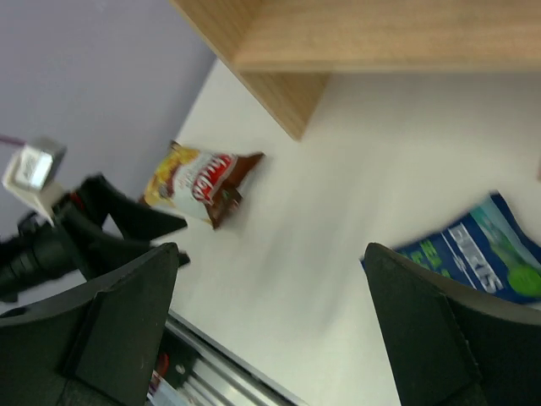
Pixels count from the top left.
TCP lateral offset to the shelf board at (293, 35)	2.8 cm right
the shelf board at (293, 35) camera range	41.9 cm
